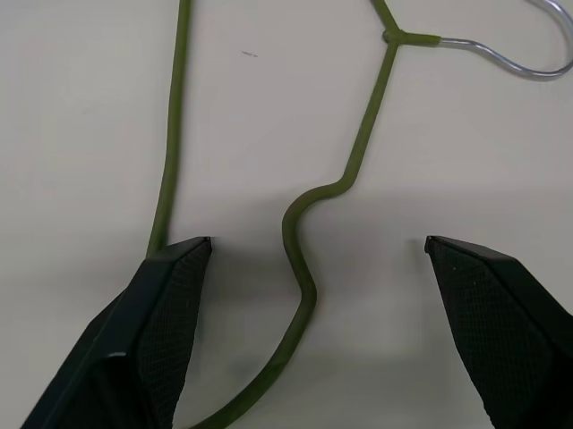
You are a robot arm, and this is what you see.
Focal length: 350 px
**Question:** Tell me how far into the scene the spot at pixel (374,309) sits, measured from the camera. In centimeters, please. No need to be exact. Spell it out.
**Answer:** ten centimetres

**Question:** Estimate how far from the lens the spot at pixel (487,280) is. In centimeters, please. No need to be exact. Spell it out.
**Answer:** seven centimetres

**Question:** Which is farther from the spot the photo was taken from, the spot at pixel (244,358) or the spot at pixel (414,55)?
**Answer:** the spot at pixel (414,55)

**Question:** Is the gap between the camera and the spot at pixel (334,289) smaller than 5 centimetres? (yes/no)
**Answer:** no

